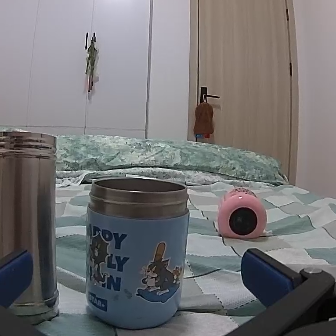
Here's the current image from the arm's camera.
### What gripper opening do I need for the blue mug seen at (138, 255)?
Looks like 7.6 cm.

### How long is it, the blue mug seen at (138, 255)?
Around 12.5 cm, longest side.

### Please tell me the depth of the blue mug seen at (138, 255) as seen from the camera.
Its depth is about 22.6 cm.

